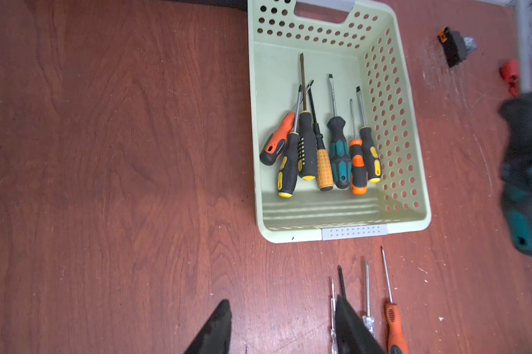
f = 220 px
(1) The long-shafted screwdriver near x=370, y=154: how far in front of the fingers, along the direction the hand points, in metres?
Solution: 0.250
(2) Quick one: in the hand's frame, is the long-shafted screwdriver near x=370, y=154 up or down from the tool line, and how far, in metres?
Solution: 0.028 down
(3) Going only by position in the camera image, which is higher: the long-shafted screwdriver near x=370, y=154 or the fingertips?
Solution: The long-shafted screwdriver near x=370, y=154
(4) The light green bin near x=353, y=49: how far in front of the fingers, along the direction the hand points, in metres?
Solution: 0.367
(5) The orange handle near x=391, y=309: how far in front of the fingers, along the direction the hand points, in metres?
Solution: 0.129
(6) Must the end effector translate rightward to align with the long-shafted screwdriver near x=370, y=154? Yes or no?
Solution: Yes
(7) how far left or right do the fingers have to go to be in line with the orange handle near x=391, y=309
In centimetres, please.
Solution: 14.7 right
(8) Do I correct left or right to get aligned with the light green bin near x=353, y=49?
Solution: right
